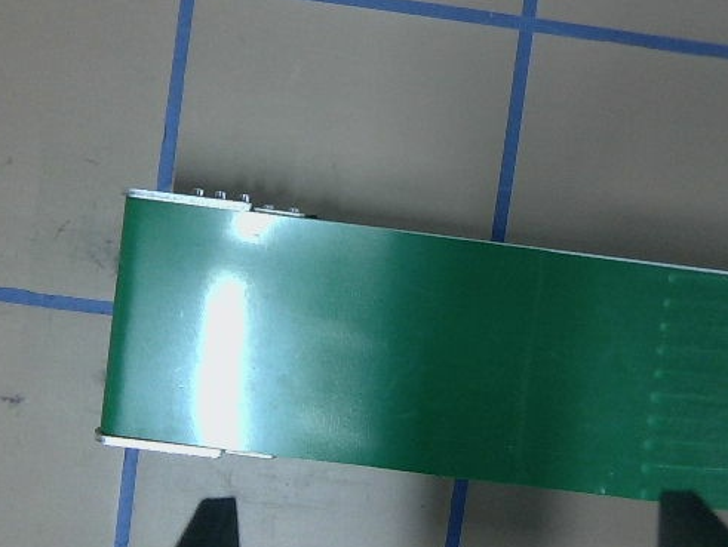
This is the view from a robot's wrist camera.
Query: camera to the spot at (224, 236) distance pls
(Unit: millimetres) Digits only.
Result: 430
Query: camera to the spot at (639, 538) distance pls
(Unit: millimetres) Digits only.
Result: 504
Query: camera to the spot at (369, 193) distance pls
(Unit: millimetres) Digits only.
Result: 495
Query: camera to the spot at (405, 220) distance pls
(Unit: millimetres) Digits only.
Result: 495
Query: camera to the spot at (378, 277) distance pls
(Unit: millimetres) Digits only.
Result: 427
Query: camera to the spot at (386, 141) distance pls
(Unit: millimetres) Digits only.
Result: 492
